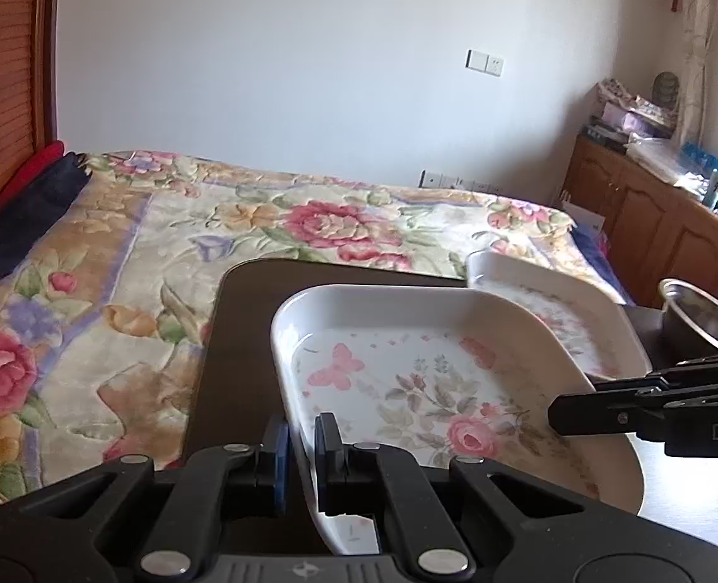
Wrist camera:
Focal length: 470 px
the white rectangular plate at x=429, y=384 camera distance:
197 millimeters
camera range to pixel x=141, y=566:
52 millimeters
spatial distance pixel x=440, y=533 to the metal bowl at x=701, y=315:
464 millimeters
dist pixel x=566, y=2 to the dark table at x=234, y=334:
2200 millimeters
